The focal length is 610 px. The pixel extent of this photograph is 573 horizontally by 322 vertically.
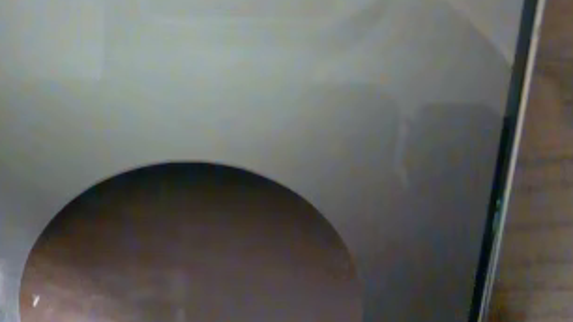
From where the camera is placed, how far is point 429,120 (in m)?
0.09

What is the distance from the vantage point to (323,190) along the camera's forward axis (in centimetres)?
8.6

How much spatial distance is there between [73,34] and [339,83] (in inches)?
1.35

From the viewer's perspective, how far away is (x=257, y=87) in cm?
7.9

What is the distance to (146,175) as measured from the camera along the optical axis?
8.1 centimetres

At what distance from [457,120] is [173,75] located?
3.8 centimetres

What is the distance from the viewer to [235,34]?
0.08 m

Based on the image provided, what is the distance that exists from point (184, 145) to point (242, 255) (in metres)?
0.02

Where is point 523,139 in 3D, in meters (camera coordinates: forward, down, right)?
(0.088, -0.003, 0.031)

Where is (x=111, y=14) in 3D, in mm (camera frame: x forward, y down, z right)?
(72, -18, -21)

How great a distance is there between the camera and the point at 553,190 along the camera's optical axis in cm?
9.2

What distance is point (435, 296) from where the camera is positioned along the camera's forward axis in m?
0.10

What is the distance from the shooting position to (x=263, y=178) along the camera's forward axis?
0.274 ft

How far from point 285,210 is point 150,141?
0.02 metres

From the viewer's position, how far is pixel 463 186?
0.09m

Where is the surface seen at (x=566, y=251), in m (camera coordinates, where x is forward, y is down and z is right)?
(0.096, 0.013, 0.039)

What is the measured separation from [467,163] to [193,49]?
1.58 inches
